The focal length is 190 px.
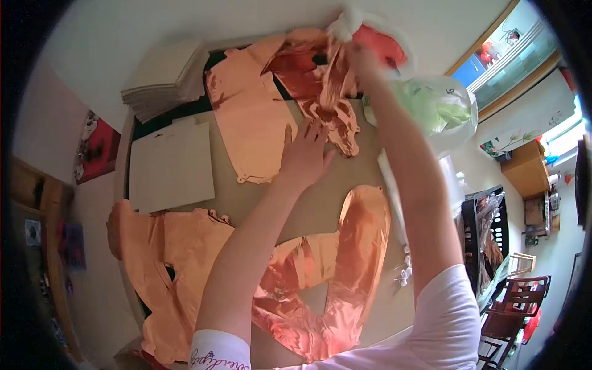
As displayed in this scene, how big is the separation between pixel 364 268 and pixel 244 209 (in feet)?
0.859

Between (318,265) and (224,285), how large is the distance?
174 mm

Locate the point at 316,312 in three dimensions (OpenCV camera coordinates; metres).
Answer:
(0.032, 0.257, 0.313)

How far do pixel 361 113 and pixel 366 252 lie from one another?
32.0 centimetres

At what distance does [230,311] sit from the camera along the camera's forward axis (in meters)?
0.219

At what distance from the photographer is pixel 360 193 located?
373 mm

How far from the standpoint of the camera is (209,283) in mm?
229

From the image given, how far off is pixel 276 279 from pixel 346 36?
648 millimetres

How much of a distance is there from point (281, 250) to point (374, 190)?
228 mm

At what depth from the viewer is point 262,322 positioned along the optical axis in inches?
12.47

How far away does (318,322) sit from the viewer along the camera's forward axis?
1.045 feet

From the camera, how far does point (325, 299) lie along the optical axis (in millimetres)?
317

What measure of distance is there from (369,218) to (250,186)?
24.4cm

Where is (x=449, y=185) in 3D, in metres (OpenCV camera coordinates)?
(0.387, 0.004, 0.382)

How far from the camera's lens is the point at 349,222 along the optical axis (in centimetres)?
35.8

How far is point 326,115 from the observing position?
40.1 centimetres

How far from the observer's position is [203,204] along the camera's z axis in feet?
1.045

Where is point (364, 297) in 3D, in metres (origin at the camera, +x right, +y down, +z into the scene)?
(0.133, 0.239, 0.328)
